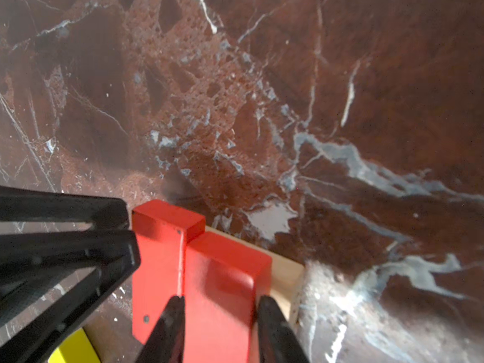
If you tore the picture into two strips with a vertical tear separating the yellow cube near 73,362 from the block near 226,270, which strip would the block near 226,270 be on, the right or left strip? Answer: Right.
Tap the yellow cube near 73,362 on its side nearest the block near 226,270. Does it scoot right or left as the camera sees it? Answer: Left.
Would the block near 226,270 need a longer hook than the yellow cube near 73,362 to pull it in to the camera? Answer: No.
